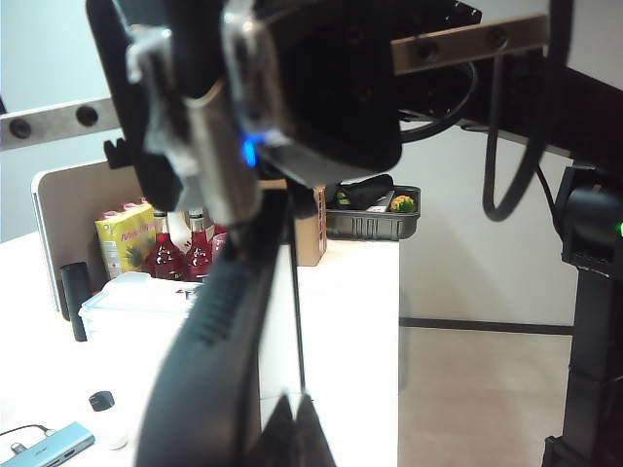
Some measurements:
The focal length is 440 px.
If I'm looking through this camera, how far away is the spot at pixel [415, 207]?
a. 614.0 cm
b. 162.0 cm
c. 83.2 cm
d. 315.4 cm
b
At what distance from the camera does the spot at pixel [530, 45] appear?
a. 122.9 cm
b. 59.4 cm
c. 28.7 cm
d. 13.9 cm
d
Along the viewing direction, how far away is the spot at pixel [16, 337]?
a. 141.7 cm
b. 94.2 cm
b
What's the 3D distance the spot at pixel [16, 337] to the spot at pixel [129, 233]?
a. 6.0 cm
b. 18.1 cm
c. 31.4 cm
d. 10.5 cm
c
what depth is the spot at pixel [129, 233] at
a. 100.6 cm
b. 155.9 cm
a
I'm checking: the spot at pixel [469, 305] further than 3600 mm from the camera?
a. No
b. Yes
a
